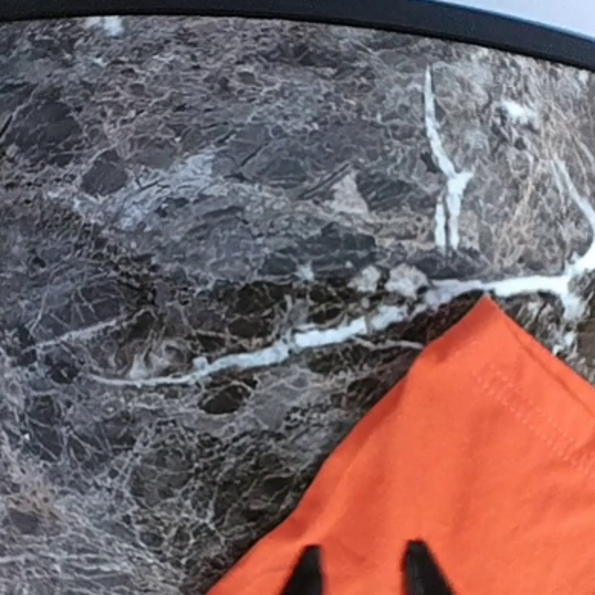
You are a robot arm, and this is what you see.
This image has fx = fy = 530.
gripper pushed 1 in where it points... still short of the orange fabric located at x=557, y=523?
Yep.
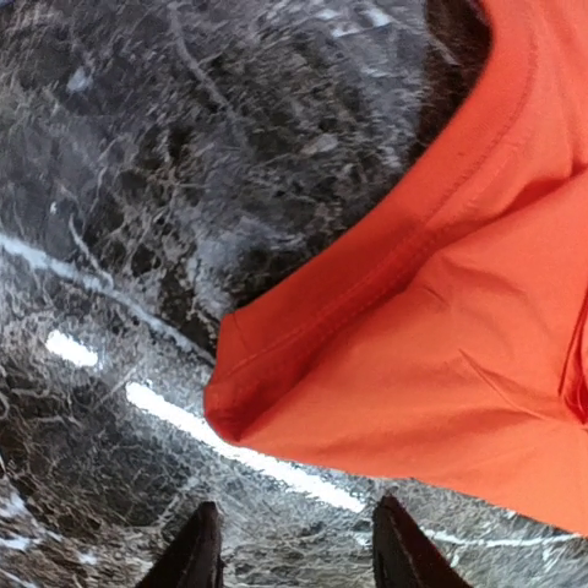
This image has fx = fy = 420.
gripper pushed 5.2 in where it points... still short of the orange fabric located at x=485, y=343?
Nope.
